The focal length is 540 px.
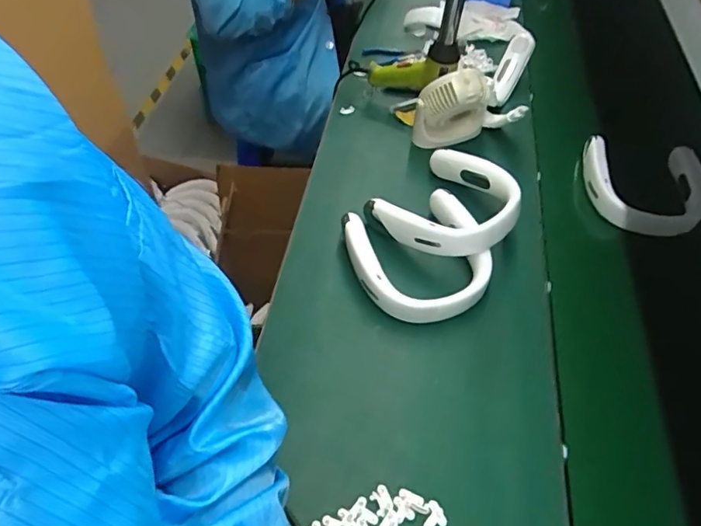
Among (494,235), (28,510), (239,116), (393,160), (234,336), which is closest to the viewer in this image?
(28,510)

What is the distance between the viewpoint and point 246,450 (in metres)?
0.374

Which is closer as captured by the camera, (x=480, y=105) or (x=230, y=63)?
(x=480, y=105)

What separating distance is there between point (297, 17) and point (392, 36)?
0.668 ft

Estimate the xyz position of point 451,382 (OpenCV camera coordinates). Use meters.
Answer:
(0.129, 0.151, 0.682)

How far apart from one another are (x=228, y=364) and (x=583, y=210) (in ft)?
2.449

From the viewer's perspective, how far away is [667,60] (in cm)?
104.6

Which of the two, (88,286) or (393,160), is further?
(393,160)

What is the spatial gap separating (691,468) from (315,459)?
0.452 meters

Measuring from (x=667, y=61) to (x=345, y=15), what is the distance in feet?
2.266

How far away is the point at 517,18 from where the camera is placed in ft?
3.586

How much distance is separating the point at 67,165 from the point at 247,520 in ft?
0.802

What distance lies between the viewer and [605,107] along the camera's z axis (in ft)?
4.155

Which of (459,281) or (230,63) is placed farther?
(230,63)

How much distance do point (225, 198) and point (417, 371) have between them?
707 millimetres

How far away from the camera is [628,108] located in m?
1.205

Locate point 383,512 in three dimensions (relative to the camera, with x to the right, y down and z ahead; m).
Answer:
(0.039, 0.275, 0.607)

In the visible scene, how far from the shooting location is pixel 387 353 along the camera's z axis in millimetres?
712

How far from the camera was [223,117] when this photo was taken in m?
1.349

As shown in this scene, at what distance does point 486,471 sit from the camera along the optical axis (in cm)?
62.0

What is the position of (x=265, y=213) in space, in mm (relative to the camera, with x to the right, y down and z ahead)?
(-186, -112, 1230)

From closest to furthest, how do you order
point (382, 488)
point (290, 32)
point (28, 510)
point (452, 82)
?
1. point (28, 510)
2. point (382, 488)
3. point (452, 82)
4. point (290, 32)

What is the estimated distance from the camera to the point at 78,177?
0.706ft
